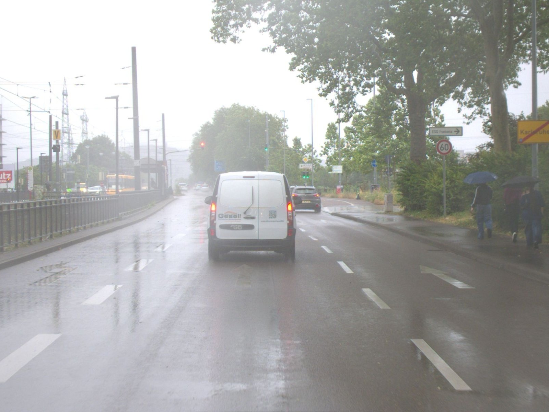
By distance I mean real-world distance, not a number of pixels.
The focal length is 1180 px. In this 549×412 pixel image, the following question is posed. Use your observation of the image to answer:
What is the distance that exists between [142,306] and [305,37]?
3638 cm

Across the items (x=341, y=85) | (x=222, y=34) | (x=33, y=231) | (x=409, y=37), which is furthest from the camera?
(x=341, y=85)

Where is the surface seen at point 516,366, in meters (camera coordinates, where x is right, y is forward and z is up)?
(6.22, 30.28, -4.09)

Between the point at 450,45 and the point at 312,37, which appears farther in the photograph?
the point at 312,37

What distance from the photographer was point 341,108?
59118mm

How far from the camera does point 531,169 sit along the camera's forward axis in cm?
3366

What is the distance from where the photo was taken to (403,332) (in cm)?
1082

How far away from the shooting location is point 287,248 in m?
22.6

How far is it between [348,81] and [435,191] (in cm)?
1456

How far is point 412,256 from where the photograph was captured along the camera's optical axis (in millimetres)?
24227

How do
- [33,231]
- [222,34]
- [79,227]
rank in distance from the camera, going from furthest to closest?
[222,34] → [79,227] → [33,231]

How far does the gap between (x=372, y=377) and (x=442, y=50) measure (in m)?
36.2

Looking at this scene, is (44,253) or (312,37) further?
(312,37)

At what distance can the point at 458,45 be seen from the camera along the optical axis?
1620 inches

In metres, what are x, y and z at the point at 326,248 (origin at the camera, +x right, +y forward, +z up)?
(1.16, 26.43, -0.95)

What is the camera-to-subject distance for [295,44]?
1915 inches

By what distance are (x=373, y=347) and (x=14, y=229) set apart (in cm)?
1538

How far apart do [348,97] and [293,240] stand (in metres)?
37.6

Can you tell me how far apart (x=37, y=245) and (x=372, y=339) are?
1423 cm

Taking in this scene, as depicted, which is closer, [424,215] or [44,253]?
[44,253]

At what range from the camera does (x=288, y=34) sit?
50612 millimetres

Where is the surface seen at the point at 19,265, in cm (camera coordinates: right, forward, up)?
(-417, 1918, -97)

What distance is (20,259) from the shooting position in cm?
2083
